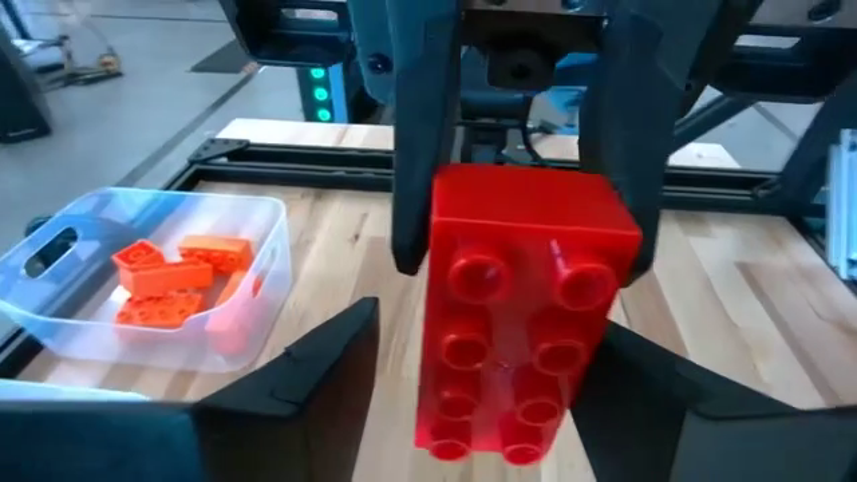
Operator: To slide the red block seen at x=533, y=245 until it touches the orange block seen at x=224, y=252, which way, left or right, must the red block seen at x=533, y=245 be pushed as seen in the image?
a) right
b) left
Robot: b)
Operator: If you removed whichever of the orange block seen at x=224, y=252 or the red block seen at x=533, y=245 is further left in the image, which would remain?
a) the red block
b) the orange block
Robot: a)
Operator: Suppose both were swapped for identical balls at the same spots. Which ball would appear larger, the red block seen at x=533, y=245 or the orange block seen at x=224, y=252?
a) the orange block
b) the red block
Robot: b)
